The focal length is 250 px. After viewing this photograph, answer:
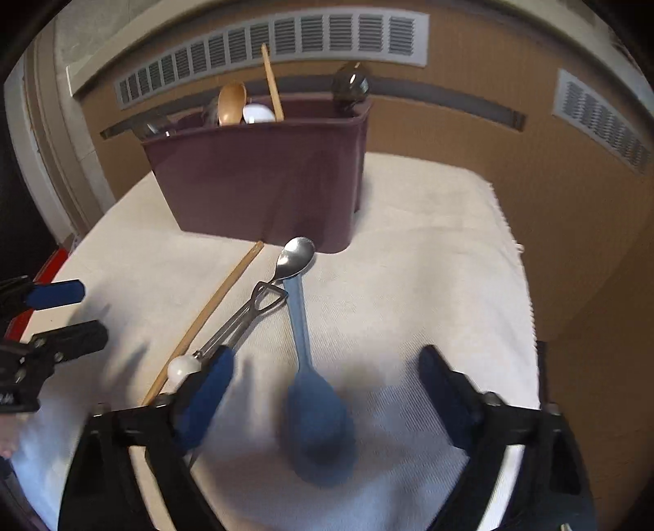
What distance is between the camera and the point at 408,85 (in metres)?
0.242

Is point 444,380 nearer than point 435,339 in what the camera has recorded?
Yes

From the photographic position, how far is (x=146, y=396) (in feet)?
0.392

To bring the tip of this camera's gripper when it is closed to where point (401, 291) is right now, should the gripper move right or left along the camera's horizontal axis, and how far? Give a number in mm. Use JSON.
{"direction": "right", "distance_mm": 51}

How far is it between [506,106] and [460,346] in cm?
32.1

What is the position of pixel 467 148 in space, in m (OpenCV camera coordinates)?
(0.198, -0.180, 0.276)

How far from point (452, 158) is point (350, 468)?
1.209 feet

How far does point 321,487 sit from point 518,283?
20.2cm

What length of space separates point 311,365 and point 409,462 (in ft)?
0.255

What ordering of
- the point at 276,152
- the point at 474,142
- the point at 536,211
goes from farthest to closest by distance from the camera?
1. the point at 536,211
2. the point at 474,142
3. the point at 276,152

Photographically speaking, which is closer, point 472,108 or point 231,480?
point 231,480

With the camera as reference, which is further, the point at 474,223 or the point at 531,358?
the point at 474,223

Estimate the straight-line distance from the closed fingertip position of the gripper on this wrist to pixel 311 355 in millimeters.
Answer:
18

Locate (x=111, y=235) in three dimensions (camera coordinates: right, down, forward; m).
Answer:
(-0.279, -0.056, 0.238)

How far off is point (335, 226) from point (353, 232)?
0.039m

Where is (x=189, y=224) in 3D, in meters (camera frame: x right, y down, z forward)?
(-0.131, -0.051, 0.214)

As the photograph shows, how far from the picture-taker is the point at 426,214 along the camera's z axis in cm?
22.4

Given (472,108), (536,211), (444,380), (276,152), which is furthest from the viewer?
(536,211)

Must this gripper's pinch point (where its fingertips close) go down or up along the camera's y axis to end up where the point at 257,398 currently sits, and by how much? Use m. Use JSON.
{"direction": "down", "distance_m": 0.031}

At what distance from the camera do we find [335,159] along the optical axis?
0.444 feet

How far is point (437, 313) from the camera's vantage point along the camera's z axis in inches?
5.95

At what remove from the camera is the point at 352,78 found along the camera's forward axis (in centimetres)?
15.4

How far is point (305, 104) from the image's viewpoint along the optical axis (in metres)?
0.173

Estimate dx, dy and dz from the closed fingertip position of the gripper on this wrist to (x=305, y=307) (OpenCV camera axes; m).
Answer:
(-0.014, -0.017, 0.034)

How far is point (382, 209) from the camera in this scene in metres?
0.232

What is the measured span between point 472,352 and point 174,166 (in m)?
0.252

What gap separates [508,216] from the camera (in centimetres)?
32.6
